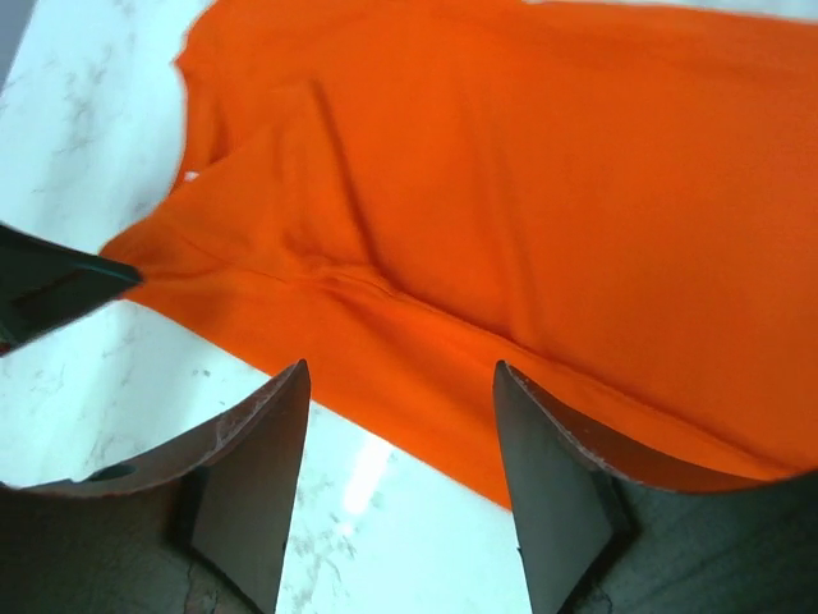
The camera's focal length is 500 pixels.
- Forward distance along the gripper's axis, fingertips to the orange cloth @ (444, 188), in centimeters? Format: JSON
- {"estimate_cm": 19.7}
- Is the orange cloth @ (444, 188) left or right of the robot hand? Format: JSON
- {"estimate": "right"}
